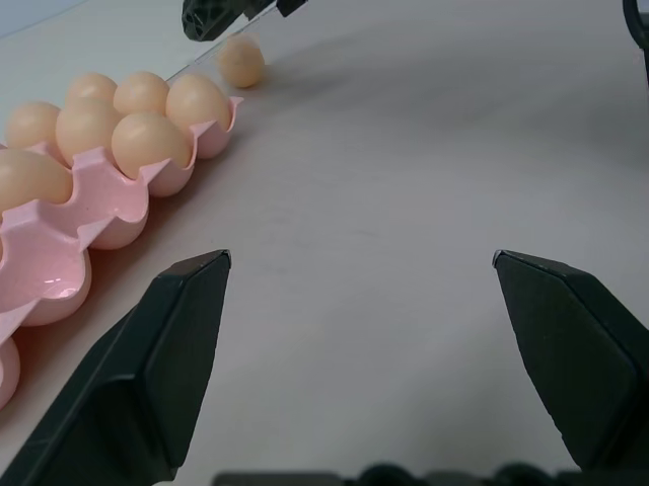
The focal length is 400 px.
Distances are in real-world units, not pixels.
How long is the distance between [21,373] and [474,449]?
17.7cm

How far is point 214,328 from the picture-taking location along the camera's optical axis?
90 mm

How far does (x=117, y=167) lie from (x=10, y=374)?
0.114 meters

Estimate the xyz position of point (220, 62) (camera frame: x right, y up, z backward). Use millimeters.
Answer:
(-84, 149, -322)

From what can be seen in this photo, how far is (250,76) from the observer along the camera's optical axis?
1.051 ft

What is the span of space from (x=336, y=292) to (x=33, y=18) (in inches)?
26.77

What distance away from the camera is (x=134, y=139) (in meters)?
0.208

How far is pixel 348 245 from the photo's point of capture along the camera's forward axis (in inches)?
7.55

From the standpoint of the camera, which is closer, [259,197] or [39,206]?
[39,206]

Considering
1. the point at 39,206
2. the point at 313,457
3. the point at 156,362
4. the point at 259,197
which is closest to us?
the point at 156,362

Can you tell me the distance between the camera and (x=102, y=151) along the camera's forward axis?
0.218 meters

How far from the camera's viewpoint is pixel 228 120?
0.253m

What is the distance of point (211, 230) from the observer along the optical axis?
214 millimetres

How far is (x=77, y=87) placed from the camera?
27.3 cm

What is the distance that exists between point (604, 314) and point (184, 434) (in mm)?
76

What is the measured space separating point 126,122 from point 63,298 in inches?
3.93

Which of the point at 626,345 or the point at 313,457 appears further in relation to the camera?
the point at 313,457

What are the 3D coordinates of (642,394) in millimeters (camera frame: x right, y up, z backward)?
(47, -22, -58)

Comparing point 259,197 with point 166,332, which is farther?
point 259,197

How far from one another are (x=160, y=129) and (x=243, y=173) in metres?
0.055

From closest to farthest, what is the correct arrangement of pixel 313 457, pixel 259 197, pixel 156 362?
pixel 156 362 → pixel 313 457 → pixel 259 197

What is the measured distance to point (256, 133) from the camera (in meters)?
0.280

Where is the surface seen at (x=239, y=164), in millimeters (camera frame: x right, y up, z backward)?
(-54, 52, -256)
